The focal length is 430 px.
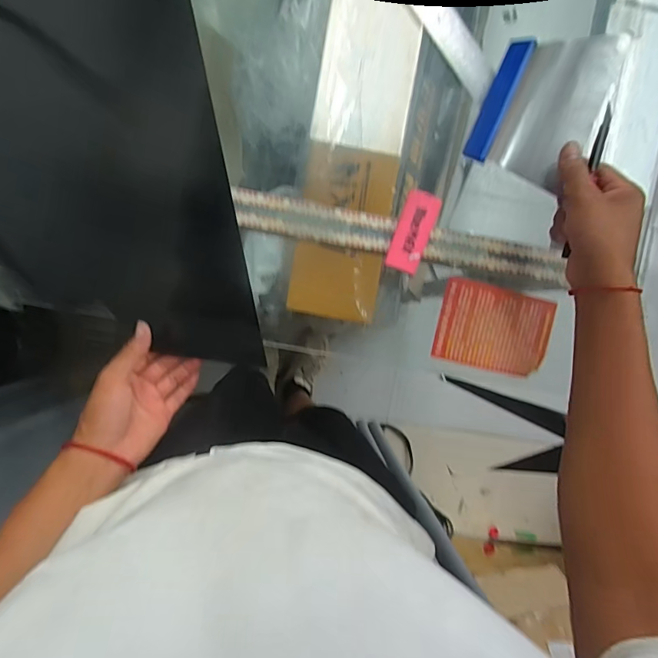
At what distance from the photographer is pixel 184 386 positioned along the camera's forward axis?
0.504 metres

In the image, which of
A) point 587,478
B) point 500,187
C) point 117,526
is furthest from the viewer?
point 500,187

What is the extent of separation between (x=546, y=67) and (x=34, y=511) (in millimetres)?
652

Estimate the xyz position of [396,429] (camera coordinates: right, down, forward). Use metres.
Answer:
(0.225, 0.336, 1.432)

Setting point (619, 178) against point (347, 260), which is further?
point (347, 260)

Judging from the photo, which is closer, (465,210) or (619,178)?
(619,178)

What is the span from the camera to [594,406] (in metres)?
0.372

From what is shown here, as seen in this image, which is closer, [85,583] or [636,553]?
[85,583]

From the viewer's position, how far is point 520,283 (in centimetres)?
51.2

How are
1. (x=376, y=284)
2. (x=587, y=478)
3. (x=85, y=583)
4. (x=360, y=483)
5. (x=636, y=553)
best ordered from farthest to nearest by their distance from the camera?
1. (x=376, y=284)
2. (x=360, y=483)
3. (x=587, y=478)
4. (x=636, y=553)
5. (x=85, y=583)

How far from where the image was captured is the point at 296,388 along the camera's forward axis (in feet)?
4.247

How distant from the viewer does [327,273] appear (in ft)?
2.845

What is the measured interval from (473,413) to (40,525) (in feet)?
4.090

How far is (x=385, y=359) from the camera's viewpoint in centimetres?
138.0

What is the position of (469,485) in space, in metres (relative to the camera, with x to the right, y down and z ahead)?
(0.469, 0.523, 1.429)

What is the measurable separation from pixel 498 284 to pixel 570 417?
0.182 metres

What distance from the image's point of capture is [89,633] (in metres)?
0.195

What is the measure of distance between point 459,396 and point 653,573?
42.82 inches

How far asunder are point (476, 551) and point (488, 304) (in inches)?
50.32

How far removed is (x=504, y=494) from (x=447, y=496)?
182 mm

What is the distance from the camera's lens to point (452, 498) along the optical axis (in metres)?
1.434

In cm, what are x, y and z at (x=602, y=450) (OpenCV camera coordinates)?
(22.7, 10.1, 35.5)

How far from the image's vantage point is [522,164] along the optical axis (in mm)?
453
